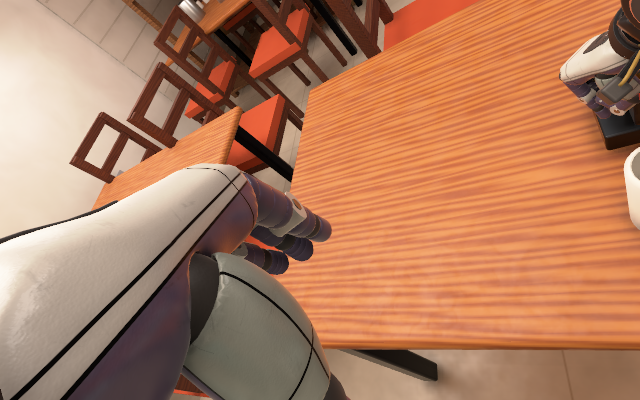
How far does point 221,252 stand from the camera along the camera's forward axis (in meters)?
0.09

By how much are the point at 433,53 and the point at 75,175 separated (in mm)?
2481

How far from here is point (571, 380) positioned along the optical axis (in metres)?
1.01

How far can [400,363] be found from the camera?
1.04 m

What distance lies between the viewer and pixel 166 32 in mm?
2267

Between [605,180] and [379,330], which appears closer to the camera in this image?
[605,180]

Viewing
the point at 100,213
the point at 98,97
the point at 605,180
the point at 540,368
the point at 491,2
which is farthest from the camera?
the point at 98,97

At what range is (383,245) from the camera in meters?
0.70

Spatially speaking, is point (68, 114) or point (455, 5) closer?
point (455, 5)

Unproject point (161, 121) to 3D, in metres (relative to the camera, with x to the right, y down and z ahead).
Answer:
(-1.340, -0.664, 3.058)

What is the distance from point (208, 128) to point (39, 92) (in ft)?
5.37

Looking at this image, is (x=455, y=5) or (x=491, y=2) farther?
(x=455, y=5)

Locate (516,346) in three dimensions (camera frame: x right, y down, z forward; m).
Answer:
(0.266, 0.199, 0.490)

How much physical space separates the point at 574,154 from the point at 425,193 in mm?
241

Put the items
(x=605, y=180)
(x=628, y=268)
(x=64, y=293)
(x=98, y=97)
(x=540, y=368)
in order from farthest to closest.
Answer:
(x=98, y=97) > (x=540, y=368) > (x=605, y=180) > (x=628, y=268) > (x=64, y=293)

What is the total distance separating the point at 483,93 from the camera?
72.6 cm

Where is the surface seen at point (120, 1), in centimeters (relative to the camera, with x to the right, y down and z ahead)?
(-165.5, -164.7, 300.0)

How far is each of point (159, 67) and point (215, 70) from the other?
105.4cm

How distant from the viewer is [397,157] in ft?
2.58

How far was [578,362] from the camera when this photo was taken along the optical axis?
40.17 inches

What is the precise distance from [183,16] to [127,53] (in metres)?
0.84

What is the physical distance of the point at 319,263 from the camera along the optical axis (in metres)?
0.78

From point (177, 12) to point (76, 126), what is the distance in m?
1.05
